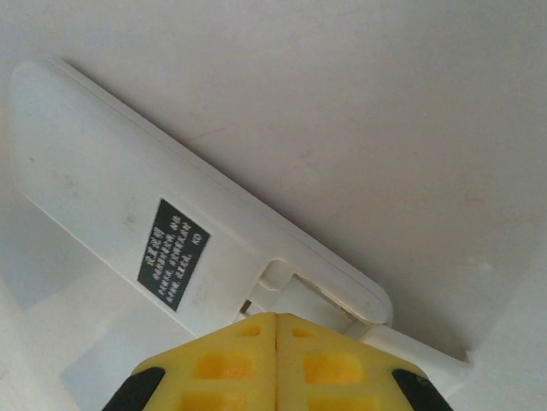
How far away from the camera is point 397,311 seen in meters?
0.10

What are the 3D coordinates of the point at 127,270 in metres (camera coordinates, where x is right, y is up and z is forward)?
(-0.048, -0.021, 0.114)

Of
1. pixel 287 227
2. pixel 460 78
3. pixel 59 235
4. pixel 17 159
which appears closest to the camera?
pixel 460 78

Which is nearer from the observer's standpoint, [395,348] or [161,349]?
[395,348]

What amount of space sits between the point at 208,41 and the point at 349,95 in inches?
1.54

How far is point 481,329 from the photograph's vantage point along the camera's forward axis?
0.294 ft

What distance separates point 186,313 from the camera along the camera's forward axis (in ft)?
0.36

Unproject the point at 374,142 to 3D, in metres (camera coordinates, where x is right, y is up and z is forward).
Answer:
(0.024, 0.015, 0.082)

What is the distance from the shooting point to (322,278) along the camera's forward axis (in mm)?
87

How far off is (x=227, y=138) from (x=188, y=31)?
29 millimetres

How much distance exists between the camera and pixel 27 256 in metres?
0.18

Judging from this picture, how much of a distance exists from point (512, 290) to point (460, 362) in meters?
0.03

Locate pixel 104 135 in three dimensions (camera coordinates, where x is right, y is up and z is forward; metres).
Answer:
(-0.047, 0.019, 0.097)

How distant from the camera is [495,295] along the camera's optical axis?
8.5 centimetres

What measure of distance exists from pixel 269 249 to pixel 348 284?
0.02 metres

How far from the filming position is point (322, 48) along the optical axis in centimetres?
7.9

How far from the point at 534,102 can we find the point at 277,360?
2.72 inches

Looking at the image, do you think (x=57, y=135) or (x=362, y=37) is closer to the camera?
(x=362, y=37)

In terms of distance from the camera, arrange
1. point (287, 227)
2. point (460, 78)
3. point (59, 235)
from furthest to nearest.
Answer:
point (59, 235)
point (287, 227)
point (460, 78)

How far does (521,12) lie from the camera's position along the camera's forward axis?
6.2 cm

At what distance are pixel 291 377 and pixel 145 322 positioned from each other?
11.6 centimetres

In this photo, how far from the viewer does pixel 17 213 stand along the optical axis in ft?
0.55

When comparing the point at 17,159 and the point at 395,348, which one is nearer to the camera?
the point at 395,348
